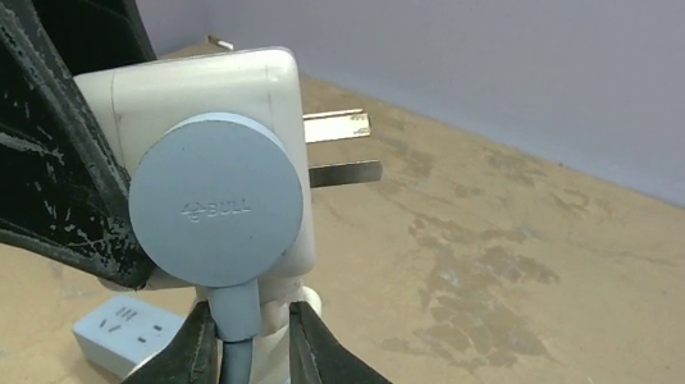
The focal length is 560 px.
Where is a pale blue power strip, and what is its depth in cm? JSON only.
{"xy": [128, 328], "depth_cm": 35.2}
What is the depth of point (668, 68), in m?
0.519
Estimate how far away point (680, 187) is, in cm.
55.2
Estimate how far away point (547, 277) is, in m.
0.446
